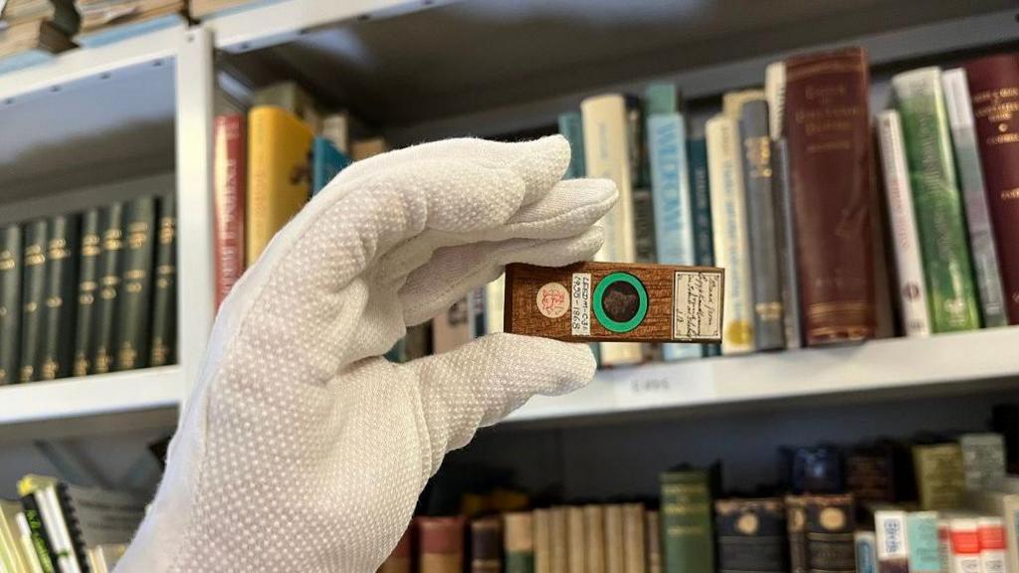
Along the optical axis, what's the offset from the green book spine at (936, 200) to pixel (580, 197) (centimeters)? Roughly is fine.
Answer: -26 centimeters.
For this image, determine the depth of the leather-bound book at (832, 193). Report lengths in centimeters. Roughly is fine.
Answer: 107 centimeters.
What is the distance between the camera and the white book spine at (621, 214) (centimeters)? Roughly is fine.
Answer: 114 centimeters.
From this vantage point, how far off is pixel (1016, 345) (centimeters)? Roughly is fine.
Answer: 103 centimeters.
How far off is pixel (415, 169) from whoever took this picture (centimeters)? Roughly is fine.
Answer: 78 centimeters.
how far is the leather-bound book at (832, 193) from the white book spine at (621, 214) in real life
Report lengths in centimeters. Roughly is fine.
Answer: 18 centimeters.
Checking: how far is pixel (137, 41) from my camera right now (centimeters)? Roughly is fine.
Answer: 126 centimeters.
